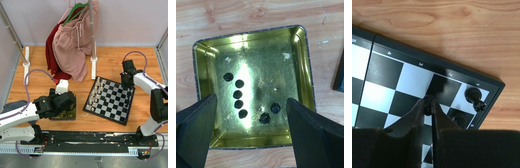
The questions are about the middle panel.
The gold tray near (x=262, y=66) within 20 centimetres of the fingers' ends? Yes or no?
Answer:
yes
